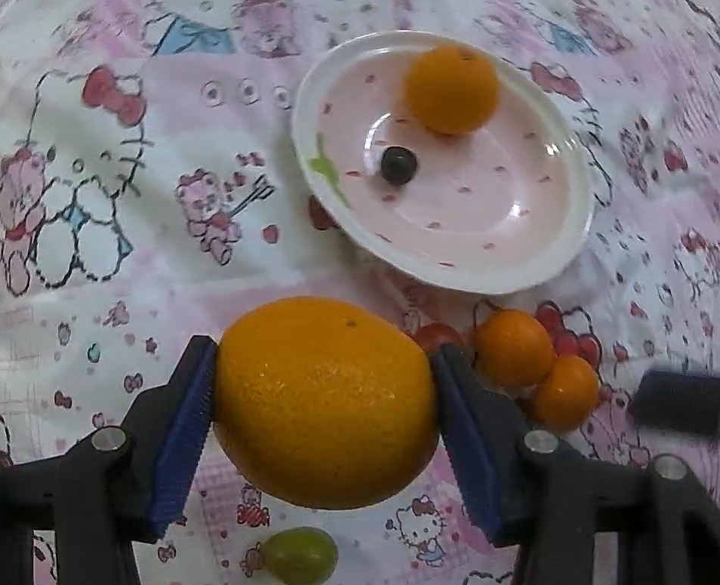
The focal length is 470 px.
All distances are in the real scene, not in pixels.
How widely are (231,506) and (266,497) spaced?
1.7 centimetres

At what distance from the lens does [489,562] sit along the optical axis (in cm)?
20.7

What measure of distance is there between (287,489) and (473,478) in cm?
4.4

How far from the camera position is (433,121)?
0.279 metres

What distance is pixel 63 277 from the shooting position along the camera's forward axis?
0.625ft

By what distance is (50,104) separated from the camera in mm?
207

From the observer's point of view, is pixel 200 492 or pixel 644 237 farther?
pixel 644 237

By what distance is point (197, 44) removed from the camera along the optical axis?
253 mm

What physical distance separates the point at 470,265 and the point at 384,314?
0.183ft

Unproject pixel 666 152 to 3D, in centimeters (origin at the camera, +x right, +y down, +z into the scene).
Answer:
(27.9, -11.4, 33.9)

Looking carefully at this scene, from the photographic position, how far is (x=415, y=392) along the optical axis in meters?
0.105

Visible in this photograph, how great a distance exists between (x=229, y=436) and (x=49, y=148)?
0.680ft

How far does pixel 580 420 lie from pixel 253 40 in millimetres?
306

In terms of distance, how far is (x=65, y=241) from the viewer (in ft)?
0.641

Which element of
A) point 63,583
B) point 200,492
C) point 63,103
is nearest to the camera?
point 63,583

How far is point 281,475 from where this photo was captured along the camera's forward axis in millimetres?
99

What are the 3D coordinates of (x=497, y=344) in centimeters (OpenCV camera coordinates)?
(7.0, 2.8, 23.0)

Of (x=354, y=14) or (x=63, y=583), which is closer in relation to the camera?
(x=63, y=583)

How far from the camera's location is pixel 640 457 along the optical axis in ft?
0.803

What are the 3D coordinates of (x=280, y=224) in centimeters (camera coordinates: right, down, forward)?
(-4.1, -3.5, 23.9)

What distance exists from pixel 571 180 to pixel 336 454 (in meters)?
0.260

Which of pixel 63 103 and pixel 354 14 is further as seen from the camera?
pixel 354 14

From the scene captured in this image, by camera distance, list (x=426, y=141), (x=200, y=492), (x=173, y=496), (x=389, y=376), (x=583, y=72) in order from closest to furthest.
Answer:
(x=173, y=496)
(x=389, y=376)
(x=200, y=492)
(x=426, y=141)
(x=583, y=72)
